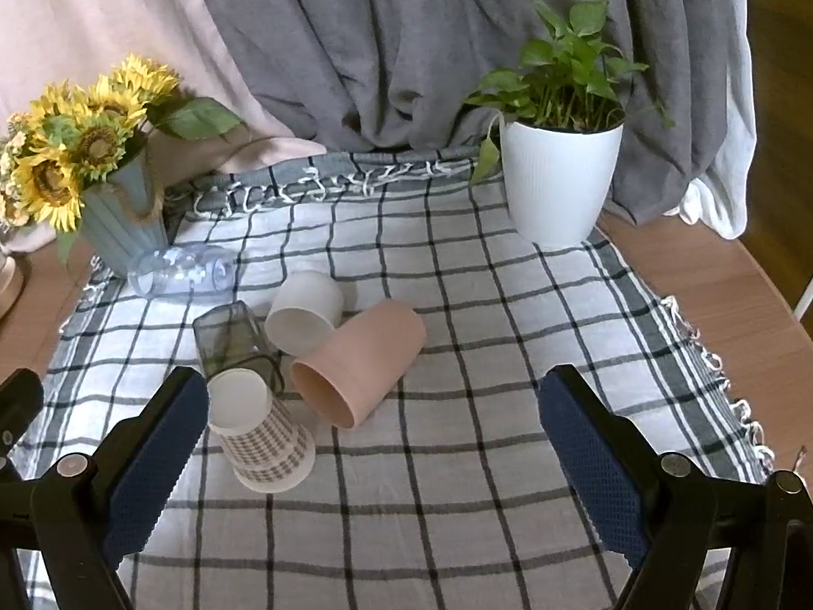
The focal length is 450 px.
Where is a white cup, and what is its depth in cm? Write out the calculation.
Position in the image: (306, 306)
Endpoints: (281, 350), (329, 275)
Size in pixels = sqrt((329 - 281)**2 + (350 - 275)**2) = 89 px
Actual size ~ 8.5 cm
Distance = focal length * actual size / size in pixels = 450 * 8.5 / 89 = 43.0 cm
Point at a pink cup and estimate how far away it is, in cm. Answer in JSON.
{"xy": [343, 379], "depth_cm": 32.5}
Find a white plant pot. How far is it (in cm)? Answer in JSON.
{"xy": [556, 174], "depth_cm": 43.4}
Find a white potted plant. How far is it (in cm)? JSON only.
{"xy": [559, 111], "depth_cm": 44.5}
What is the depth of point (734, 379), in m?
0.318
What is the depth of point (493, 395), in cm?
36.5
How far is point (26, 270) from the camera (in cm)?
62.9
